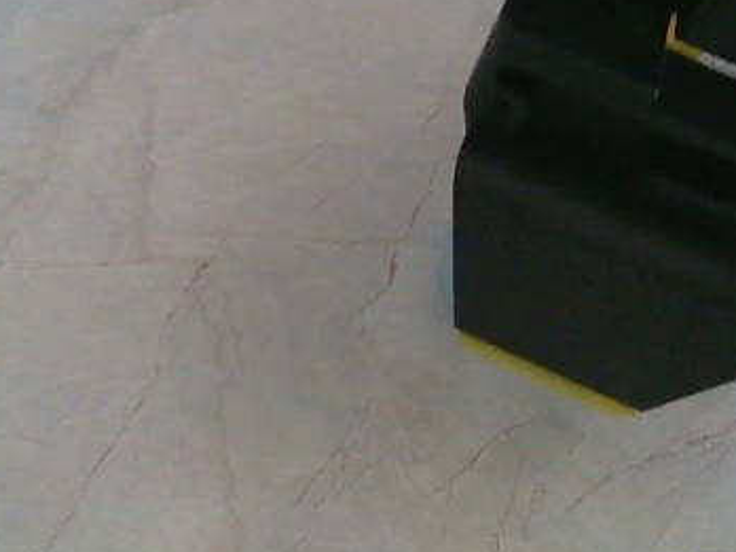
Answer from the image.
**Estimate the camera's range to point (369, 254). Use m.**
roughly 0.243 metres

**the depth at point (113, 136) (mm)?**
roughly 261 millimetres

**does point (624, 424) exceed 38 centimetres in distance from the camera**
no

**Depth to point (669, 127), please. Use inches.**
roughly 4.6 inches

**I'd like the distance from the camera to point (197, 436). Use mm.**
roughly 204 millimetres

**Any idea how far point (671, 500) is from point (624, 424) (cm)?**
roughly 2.2 centimetres

